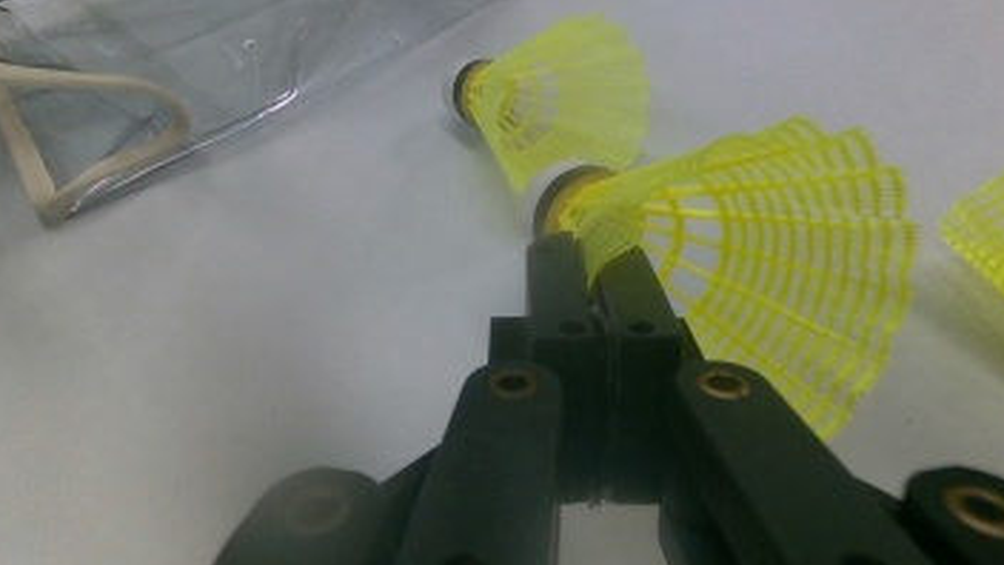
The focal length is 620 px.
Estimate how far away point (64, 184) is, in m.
0.265
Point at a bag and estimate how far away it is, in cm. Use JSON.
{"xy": [144, 21], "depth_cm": 36.7}
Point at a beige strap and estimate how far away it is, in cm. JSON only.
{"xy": [18, 75], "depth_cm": 20.0}
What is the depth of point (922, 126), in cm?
22.1
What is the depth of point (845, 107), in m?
0.233
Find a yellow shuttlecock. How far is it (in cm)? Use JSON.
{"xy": [551, 98], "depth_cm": 23.5}
